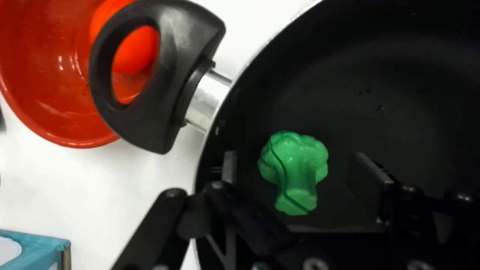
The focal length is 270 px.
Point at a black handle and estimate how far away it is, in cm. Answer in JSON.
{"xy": [174, 56], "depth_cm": 14.1}
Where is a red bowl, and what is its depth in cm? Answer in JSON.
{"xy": [41, 94], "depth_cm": 24.7}
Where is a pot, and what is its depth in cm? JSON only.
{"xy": [405, 75], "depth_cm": 19.4}
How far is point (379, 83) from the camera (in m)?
0.201
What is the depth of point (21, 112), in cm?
22.6
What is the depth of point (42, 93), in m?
0.247
